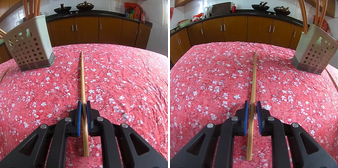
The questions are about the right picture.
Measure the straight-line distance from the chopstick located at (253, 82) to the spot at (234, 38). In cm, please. The distance is about 127.2 centimetres.
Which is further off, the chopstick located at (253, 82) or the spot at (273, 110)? The chopstick located at (253, 82), by depth.
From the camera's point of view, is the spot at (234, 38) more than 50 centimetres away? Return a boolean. true
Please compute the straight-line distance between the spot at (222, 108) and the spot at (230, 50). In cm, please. I get 19.6 centimetres.
